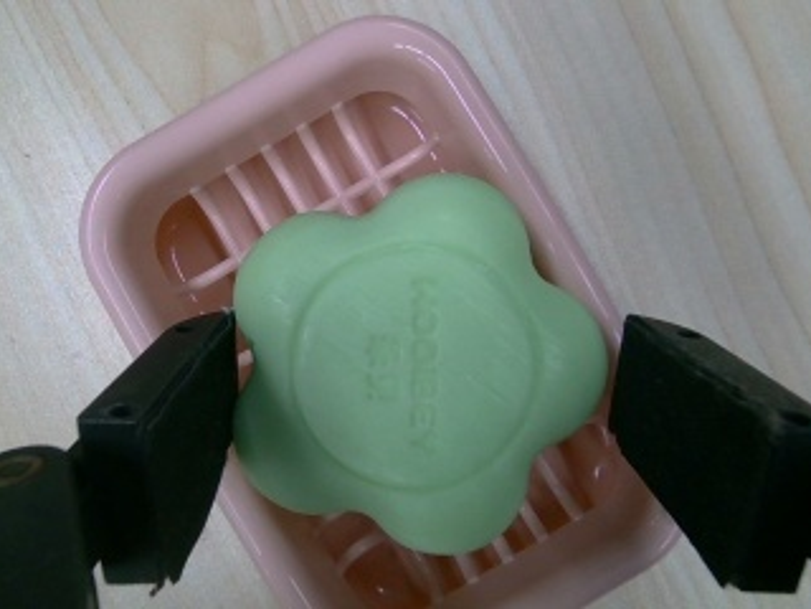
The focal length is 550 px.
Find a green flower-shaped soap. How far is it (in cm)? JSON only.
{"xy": [419, 369], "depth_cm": 8.5}
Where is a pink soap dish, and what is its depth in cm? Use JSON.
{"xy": [140, 191], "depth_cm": 10.5}
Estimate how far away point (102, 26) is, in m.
0.139
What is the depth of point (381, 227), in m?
0.087
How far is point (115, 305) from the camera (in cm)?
10.4
